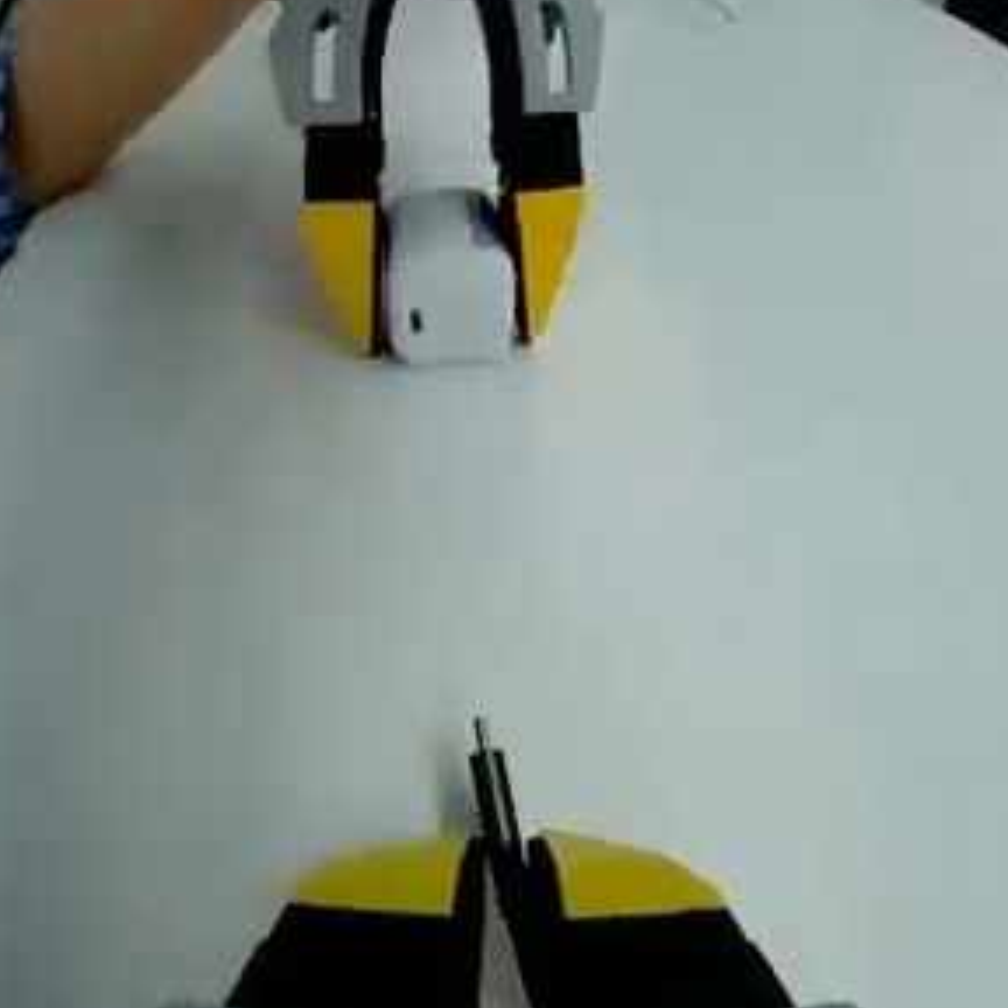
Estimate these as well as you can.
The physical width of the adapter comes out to 1.4 inches.
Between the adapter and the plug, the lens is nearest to the plug.
